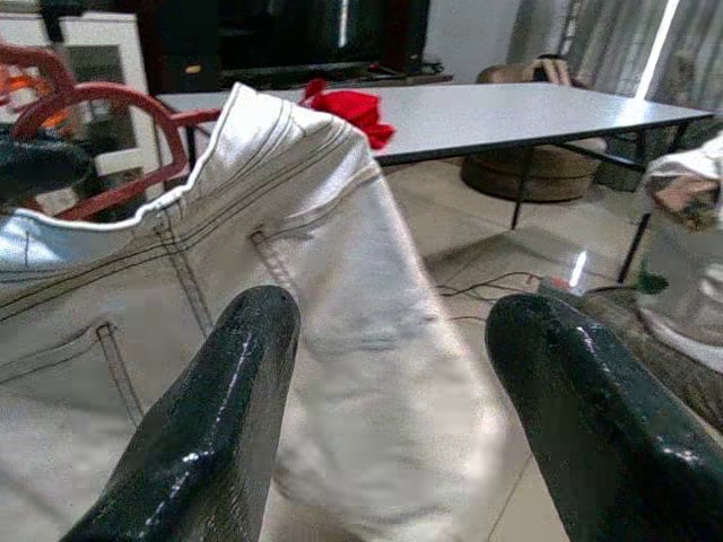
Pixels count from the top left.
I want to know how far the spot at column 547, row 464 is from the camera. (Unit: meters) Approximately 0.077 m.
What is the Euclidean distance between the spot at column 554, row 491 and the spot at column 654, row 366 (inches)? ~33.4 in
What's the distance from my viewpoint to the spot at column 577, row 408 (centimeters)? The camera is 6.6 cm from the spot at column 577, row 408.
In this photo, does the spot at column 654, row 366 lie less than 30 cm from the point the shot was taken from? no
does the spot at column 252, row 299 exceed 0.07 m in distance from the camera yes
